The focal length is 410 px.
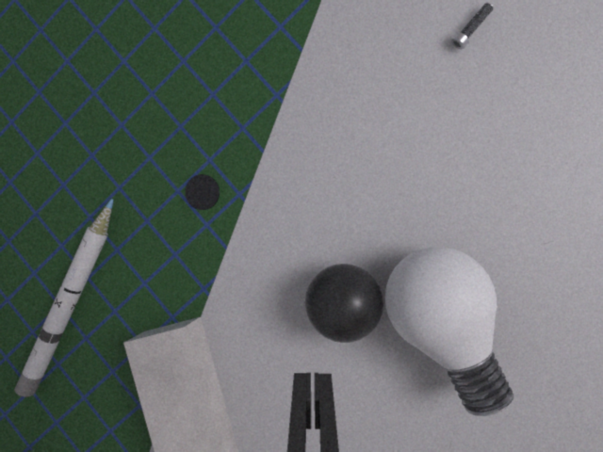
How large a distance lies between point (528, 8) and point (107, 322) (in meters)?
0.32

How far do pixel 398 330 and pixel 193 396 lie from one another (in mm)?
126

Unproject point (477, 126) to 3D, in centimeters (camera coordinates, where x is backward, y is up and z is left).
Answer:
(-23.2, 5.6, -9.9)

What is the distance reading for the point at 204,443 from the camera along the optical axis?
24.1cm

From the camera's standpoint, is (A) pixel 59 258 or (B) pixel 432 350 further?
(A) pixel 59 258

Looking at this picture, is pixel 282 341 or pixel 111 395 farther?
pixel 111 395

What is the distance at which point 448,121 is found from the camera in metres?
0.23

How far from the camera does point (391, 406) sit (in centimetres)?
24.6

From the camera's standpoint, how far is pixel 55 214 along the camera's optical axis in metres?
0.28

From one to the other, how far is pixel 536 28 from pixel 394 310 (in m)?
0.17

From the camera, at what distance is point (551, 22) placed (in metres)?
0.22

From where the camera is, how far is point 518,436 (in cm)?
23.5

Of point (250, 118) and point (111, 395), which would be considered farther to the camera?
point (111, 395)

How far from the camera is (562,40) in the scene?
0.22 metres

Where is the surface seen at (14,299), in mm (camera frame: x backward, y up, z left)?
(-285, -51, 199)

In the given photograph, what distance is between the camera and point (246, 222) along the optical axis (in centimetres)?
25.6

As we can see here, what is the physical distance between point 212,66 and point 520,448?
0.955 feet
